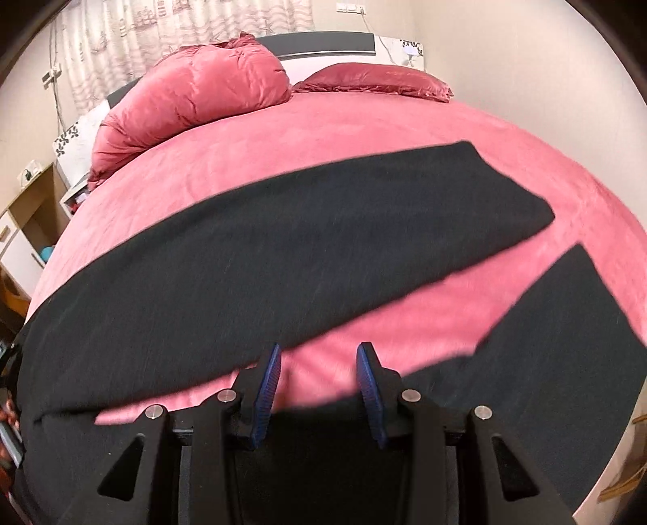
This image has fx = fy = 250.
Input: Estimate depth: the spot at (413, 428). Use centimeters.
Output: approximately 6 centimeters
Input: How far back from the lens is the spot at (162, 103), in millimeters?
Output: approximately 585 millimeters
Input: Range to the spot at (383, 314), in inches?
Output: approximately 7 inches
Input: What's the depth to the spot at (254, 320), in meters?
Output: approximately 0.17 meters
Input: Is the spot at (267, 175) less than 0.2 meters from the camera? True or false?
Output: false
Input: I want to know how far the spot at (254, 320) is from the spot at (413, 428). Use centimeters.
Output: approximately 13 centimeters
